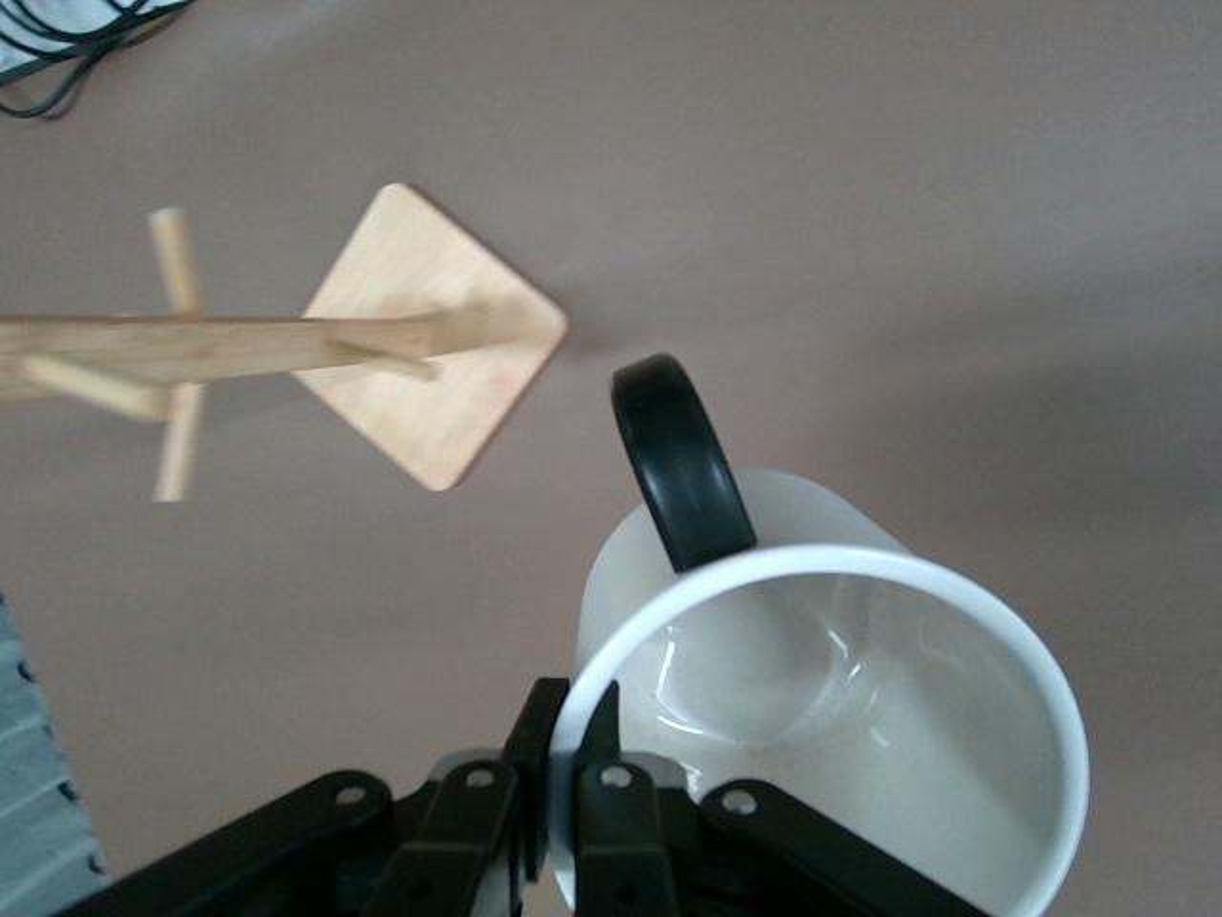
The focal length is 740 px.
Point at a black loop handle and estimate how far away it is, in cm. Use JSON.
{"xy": [676, 457], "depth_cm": 12.4}
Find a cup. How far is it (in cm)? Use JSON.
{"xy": [778, 644], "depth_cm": 20.2}
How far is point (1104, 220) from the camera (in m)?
0.431
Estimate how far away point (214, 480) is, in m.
0.587
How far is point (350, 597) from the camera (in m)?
0.580
